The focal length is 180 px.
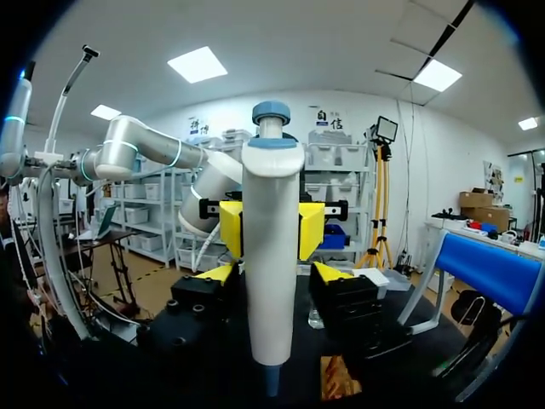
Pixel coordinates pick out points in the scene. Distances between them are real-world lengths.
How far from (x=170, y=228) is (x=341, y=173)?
8.209 ft

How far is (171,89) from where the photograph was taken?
6.598ft

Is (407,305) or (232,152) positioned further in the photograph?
(232,152)

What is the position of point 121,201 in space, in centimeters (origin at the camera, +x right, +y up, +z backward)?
(-269.9, -4.1, -226.8)

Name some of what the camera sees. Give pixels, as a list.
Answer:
- blue cap [272,111]

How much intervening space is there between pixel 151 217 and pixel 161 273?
128.7cm

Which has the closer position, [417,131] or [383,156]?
[383,156]

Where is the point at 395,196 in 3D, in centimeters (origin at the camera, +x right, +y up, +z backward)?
(165.4, 3.8, -209.6)

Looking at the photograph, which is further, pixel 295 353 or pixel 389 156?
pixel 389 156

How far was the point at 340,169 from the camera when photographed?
5.683ft

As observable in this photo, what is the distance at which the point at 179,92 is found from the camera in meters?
2.154

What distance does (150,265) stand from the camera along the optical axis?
2.046 metres

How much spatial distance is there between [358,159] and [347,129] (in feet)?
2.499

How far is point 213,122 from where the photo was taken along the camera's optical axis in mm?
2518

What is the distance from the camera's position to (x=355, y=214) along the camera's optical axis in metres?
2.169

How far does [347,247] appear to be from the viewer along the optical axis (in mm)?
1742

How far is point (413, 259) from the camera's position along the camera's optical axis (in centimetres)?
205.8

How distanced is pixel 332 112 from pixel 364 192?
120.0 centimetres
